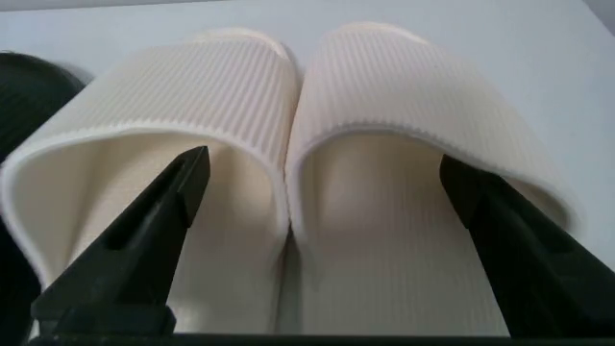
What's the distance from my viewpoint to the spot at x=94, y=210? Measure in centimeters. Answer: 13.6 cm
